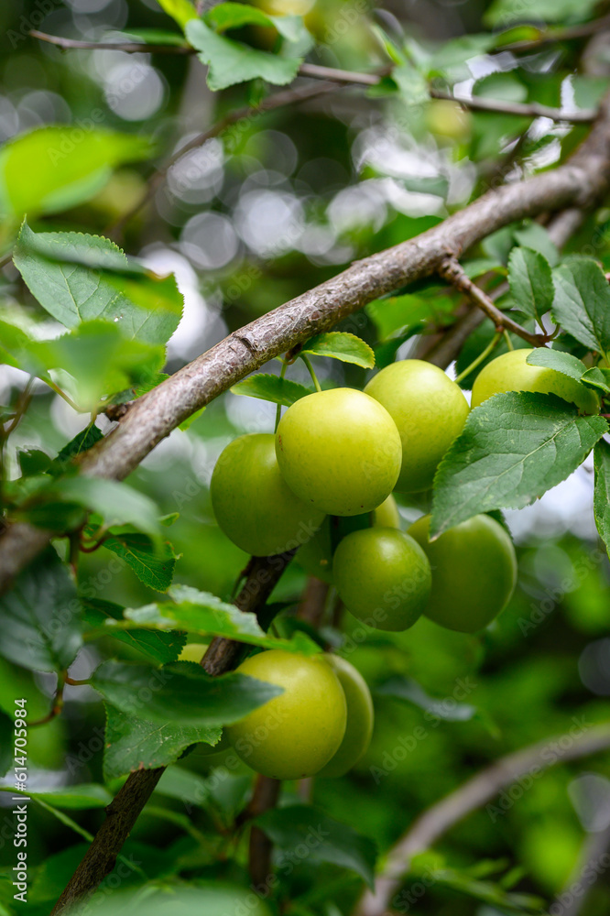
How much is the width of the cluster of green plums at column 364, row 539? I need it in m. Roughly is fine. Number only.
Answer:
0.08
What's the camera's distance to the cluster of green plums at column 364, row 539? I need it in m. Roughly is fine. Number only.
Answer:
0.23
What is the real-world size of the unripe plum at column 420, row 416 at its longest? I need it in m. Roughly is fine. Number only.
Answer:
0.03
